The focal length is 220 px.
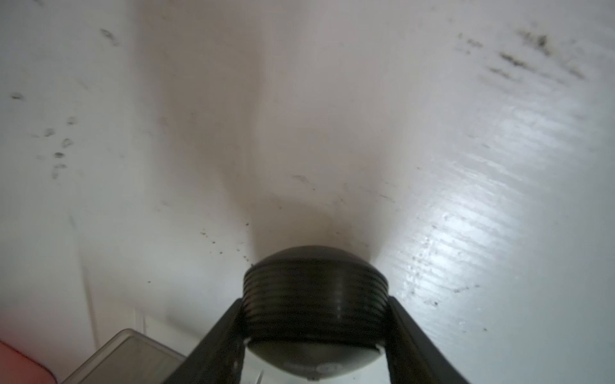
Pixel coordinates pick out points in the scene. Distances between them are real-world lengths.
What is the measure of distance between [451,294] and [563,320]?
0.149 feet

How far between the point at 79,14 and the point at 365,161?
0.158 meters

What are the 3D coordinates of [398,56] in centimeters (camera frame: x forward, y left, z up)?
(8.0, -3.3, 4.6)

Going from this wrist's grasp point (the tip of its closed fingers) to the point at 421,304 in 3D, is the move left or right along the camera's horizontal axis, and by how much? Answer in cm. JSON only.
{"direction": "right", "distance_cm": 5.5}

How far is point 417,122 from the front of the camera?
8.5 cm

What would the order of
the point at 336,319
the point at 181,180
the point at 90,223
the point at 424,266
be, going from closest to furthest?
the point at 336,319 → the point at 424,266 → the point at 181,180 → the point at 90,223

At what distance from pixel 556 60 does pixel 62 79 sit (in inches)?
9.04

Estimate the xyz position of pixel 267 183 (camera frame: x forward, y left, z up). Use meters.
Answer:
(0.110, 0.022, 0.003)

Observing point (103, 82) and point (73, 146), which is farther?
point (73, 146)

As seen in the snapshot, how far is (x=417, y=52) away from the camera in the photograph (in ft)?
0.258

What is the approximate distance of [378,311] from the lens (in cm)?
7.9

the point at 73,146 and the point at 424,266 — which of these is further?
the point at 73,146

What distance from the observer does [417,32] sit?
7.7cm

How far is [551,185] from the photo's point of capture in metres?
0.081

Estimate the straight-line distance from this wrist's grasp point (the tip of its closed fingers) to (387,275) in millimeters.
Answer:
42

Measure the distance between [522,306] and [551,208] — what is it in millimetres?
44

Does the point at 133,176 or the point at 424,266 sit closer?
the point at 424,266

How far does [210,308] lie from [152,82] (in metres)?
0.138

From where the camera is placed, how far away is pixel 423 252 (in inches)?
3.96

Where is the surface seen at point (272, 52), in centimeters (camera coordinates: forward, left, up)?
(9.1, 1.6, 5.4)

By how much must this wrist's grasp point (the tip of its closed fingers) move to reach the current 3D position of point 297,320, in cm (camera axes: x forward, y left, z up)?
(-2.3, 0.5, 1.0)

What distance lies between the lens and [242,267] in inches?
5.23

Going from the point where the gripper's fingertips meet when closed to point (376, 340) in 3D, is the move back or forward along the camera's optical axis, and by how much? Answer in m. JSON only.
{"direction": "back", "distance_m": 0.019}

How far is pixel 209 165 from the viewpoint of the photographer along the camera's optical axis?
0.380ft

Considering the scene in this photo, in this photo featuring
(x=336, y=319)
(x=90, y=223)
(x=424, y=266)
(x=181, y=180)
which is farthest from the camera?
(x=90, y=223)

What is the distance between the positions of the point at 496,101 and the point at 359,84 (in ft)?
0.161

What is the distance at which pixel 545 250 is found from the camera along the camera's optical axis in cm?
8.8
